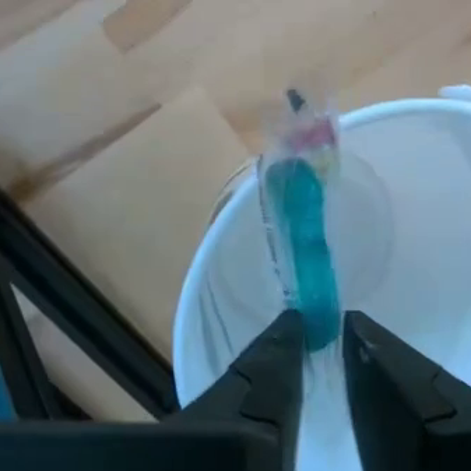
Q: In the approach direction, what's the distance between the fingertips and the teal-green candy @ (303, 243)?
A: ~8 millimeters
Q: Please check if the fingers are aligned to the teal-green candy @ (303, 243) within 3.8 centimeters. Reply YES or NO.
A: YES
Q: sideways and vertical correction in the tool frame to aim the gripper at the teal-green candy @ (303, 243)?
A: 6 millimeters left, then 21 millimeters up
